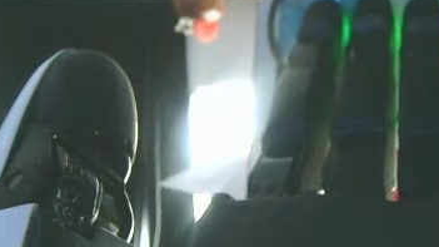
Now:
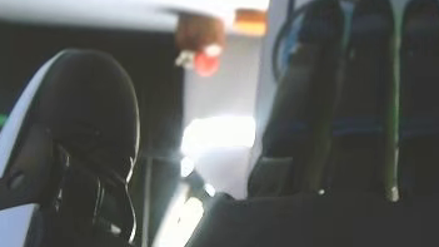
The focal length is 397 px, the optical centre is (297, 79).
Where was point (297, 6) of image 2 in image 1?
out of view
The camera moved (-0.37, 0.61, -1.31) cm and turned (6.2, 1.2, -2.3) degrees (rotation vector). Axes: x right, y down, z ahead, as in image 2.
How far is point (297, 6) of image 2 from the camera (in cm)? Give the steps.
Same point in image 1: out of view, so can't triangulate
Depth by eye ≈ 20.7 cm
